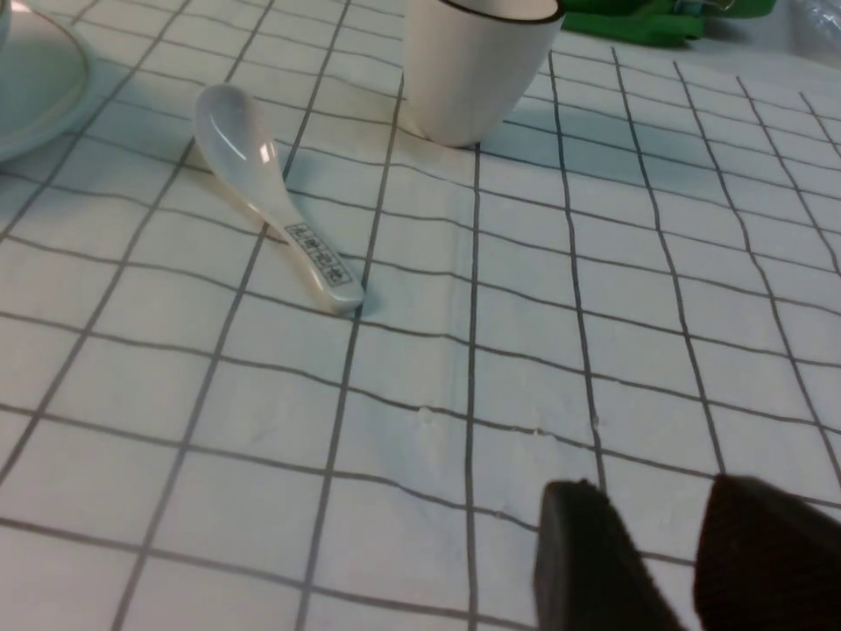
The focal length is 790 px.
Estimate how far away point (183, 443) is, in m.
0.258
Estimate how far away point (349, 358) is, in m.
0.300
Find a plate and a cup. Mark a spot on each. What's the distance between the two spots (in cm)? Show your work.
Plate: at (31, 97), depth ≈ 36.8 cm
Cup: at (475, 40), depth ≈ 37.1 cm
Gap across the image ≈ 20.7 cm
Depth gap = 37.1 - 36.8 = 0.3 cm
Distance = √(gap across the image² + depth gap²) = √(20.7² + 0.3²) = 20.7 cm
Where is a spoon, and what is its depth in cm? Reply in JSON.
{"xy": [229, 130], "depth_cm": 36.7}
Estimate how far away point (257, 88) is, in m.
0.437
